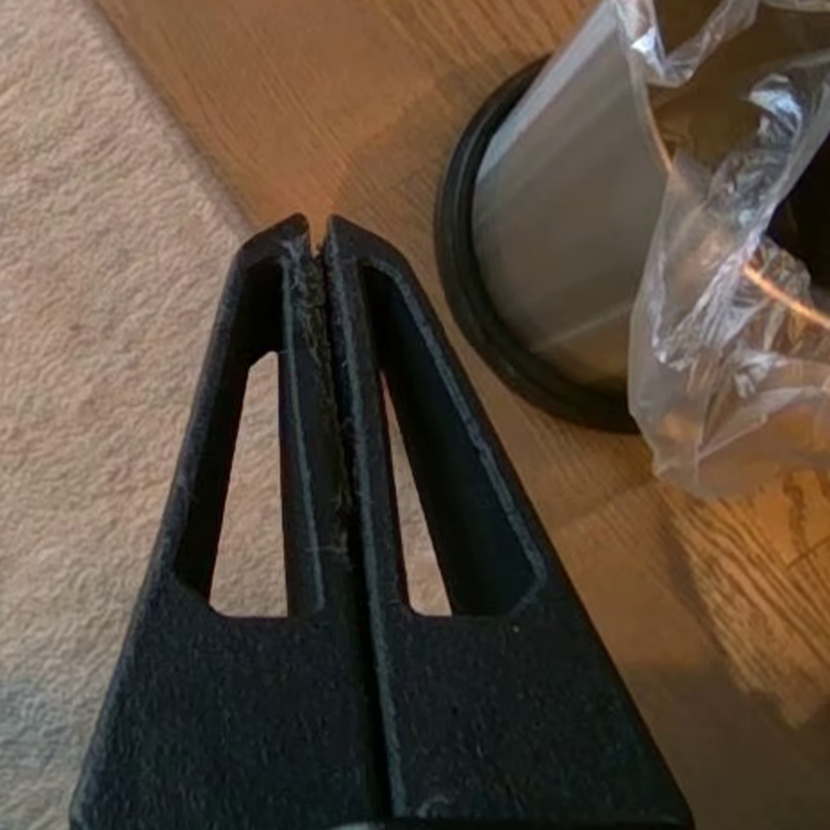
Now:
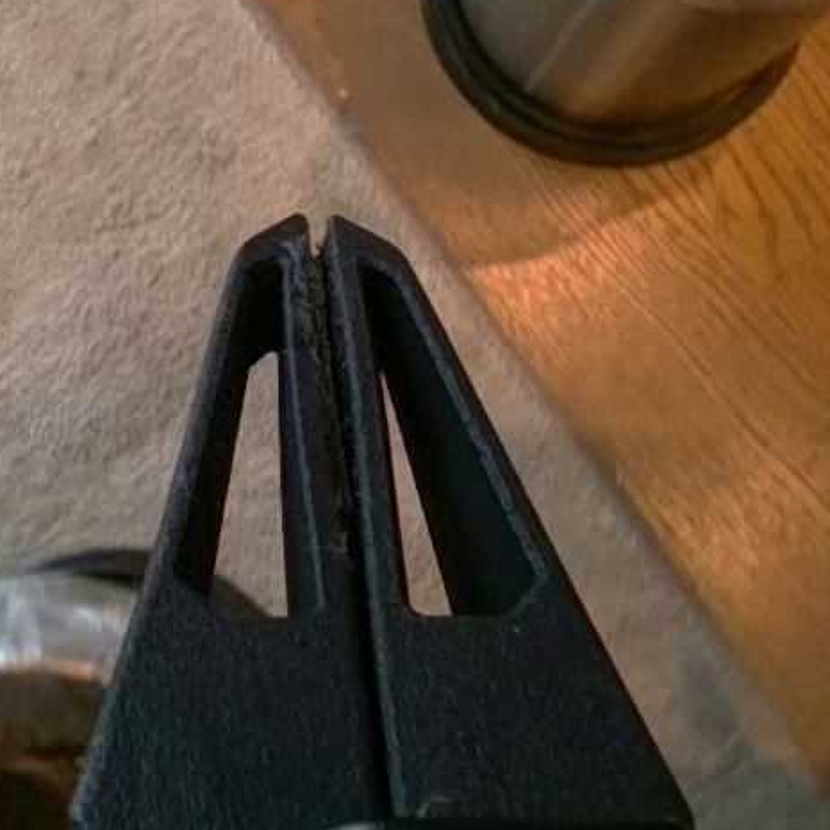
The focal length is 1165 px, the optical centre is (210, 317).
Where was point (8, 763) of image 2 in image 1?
out of view
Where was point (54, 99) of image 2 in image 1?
[49, 352]
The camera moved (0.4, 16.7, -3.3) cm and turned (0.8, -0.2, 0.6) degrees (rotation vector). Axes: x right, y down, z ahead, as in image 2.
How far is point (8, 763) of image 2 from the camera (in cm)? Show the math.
In image 1: out of view, so can't triangulate
Depth ≈ 37.6 cm
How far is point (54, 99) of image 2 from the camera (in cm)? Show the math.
In image 1: (49, 352)
Lens distortion: small
With the camera's turn undone = (49, 352) rotated by (-0.8, 0.2, -0.6) degrees = (54, 370)
Shift in y = 370 - 99 = 271 px
Pixels from centre = 370 - 317 = 53 px
Depth = (focal length × move down - pixels from centre × move ahead) / shift = (1165 × 16.7 - 53 × (-3.3)) / 271 = (19455.5 - (-174.9)) / 271 = 19630.4 / 271 = 72.4 cm
